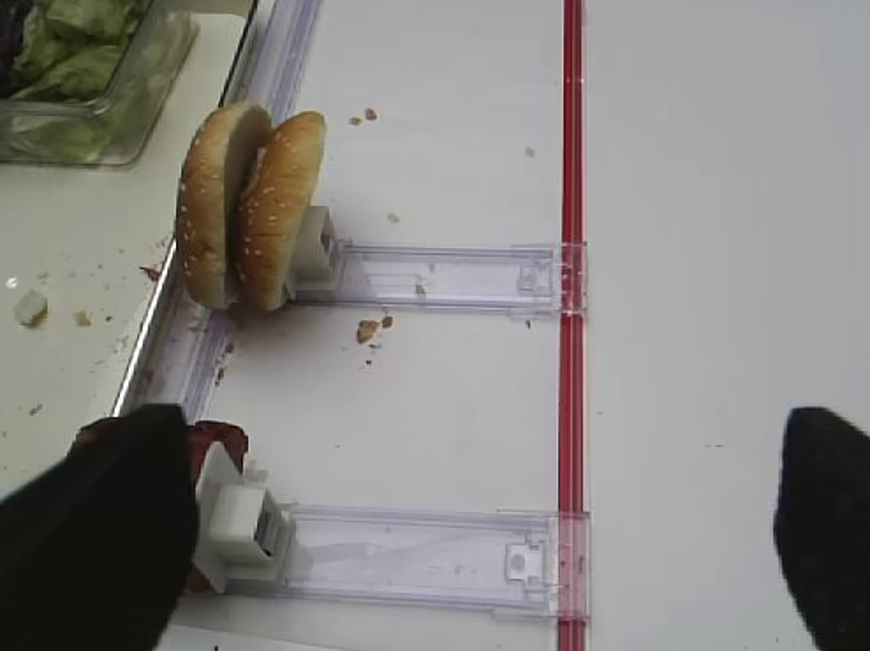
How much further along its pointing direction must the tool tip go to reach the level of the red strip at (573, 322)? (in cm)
around 24.6 cm
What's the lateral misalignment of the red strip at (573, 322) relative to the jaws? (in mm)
40 mm to the right
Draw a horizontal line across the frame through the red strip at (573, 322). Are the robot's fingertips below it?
yes
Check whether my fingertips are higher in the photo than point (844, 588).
yes
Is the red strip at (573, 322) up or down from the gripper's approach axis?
down
